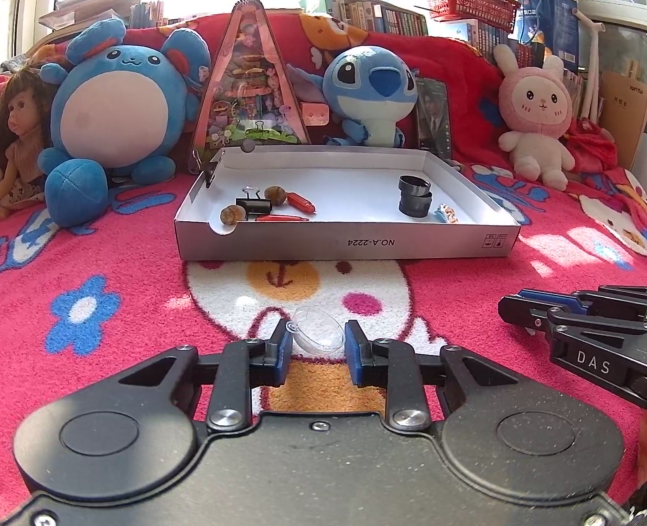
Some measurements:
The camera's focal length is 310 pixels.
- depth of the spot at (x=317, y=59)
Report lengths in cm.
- 44.2 cm
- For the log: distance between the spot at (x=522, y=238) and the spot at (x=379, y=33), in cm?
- 44.2 cm
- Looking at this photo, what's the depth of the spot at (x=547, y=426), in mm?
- 48 mm
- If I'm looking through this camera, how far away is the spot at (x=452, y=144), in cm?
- 53.2 cm
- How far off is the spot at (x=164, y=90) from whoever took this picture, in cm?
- 31.7 cm
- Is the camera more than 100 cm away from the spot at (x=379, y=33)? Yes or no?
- no
